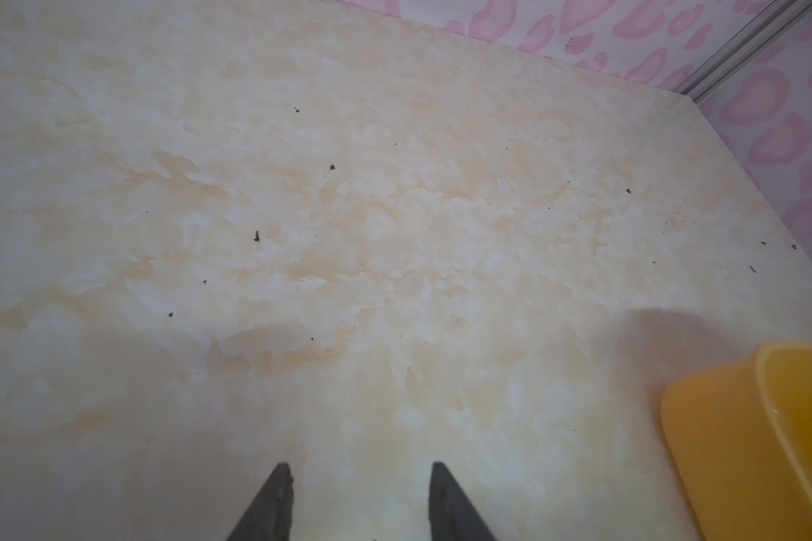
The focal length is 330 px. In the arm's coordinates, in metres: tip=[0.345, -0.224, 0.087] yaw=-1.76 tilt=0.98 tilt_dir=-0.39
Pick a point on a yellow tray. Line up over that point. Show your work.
Yellow tray: pixel (740, 458)
Where the gripper would land: (307, 482)
Offset right in the image: about 0.242 m
Offset up in the image: about 0.010 m
Image right, in the arm's axes = (cos(yaw), sin(yaw)) = (cos(-1.76), sin(-1.76)) = (-0.188, -0.982)
Image up, in the arm's axes = (-sin(yaw), cos(yaw)) = (0.982, -0.188)
Move = offset right * image right + offset up * image up = 0.242 * (-0.188, -0.982) + 0.010 * (0.982, -0.188) = (-0.036, -0.240) m
Goal = tip + move = (0.345, -0.224) + (-0.036, -0.240) = (0.309, -0.464) m
Length of the move = sqrt((-0.036)^2 + (-0.240)^2) = 0.243 m
Already lined up (within 0.02 m)? 0.243 >= 0.02, so no
